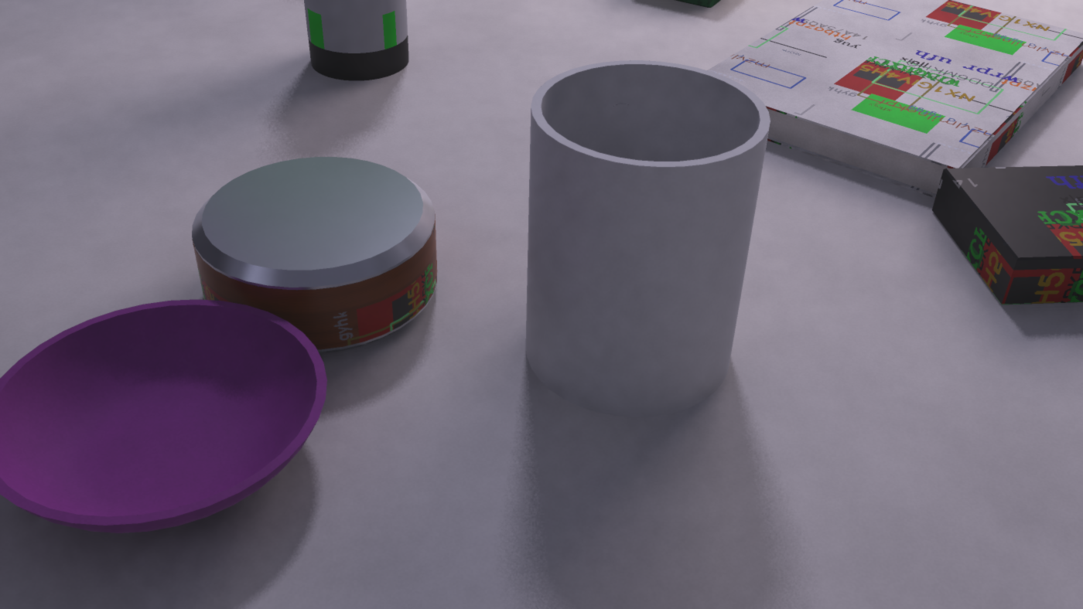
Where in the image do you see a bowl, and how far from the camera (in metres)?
(156, 414), 0.335 metres

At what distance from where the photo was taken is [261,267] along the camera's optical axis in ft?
1.142

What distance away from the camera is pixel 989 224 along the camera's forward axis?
0.408 metres

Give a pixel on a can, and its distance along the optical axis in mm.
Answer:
[321,247], 358 mm

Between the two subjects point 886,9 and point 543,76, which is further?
point 886,9

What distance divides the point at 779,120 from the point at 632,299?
0.215m

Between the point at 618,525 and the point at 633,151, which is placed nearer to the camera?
the point at 618,525

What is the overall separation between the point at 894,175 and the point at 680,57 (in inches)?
6.10

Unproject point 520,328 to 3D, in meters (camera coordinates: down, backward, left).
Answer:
(0.008, -0.383, 0.008)

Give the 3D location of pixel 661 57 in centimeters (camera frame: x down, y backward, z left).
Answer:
(-13.4, -58.0, -6.5)

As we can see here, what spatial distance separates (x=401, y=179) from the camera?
396 mm

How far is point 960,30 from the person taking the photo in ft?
1.897

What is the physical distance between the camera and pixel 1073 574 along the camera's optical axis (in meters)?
0.298

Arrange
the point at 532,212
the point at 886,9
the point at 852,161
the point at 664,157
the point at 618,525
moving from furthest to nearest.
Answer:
1. the point at 886,9
2. the point at 852,161
3. the point at 664,157
4. the point at 532,212
5. the point at 618,525

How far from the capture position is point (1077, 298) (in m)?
0.402

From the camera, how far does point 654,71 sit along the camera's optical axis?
34.8 cm

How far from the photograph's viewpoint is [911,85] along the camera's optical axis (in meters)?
0.519

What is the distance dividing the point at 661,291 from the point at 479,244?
12.7 cm

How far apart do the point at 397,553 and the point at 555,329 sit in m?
0.087
